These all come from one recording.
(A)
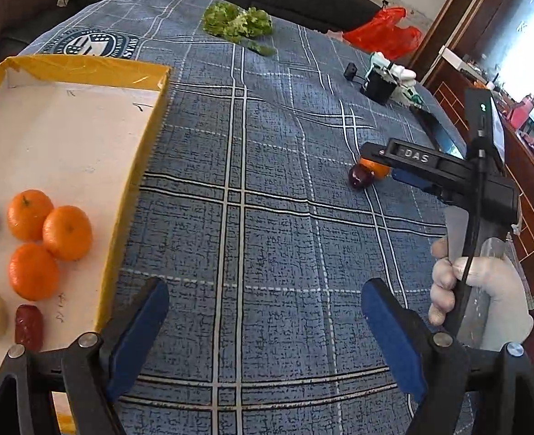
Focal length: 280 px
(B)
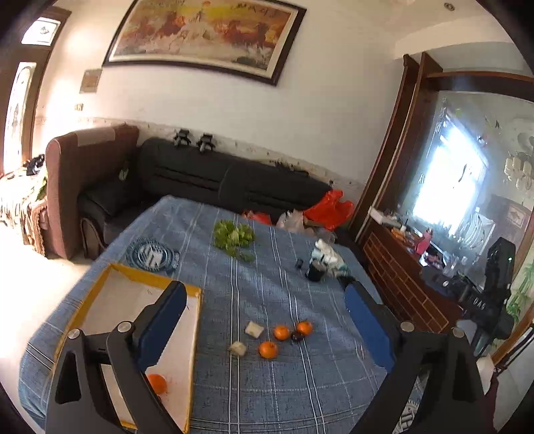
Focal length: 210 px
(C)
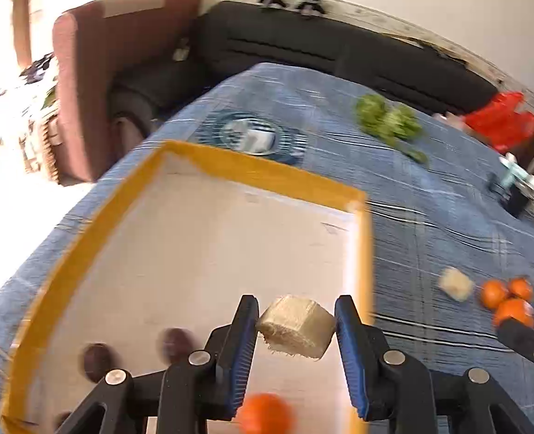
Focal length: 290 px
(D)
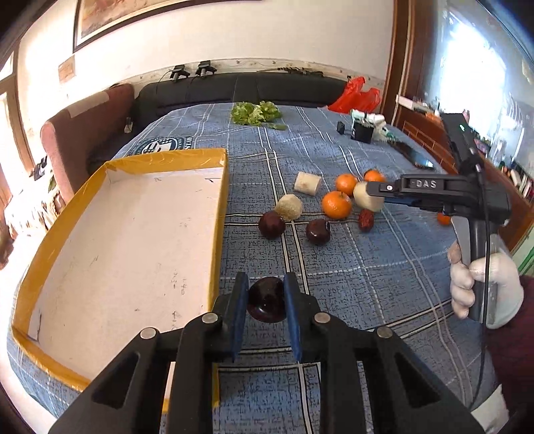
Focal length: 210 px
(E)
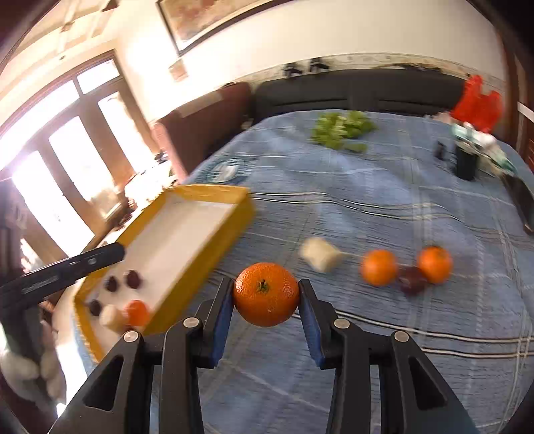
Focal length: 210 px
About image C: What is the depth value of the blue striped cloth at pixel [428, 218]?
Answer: 320 millimeters.
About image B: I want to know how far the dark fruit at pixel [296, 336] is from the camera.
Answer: 399 millimeters.
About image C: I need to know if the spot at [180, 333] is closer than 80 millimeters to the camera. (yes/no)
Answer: No.
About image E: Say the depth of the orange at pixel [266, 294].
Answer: 95 millimeters.
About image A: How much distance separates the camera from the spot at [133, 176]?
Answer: 166 millimeters.
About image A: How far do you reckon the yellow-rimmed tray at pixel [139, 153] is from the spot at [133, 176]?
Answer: 22 millimeters.
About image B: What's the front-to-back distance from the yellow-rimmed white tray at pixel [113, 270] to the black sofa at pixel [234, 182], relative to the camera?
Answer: 1220 millimeters.
